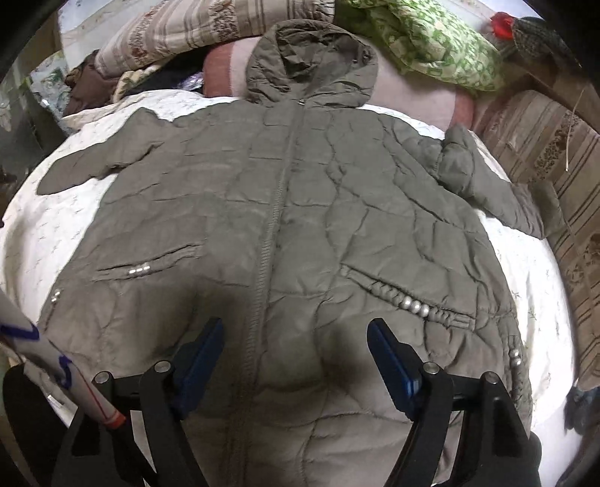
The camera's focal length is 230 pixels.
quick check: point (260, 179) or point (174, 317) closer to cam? Point (174, 317)
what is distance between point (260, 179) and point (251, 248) ~4.0 in
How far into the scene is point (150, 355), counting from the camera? ~5.1 in
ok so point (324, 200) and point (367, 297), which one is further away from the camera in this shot Point (324, 200)
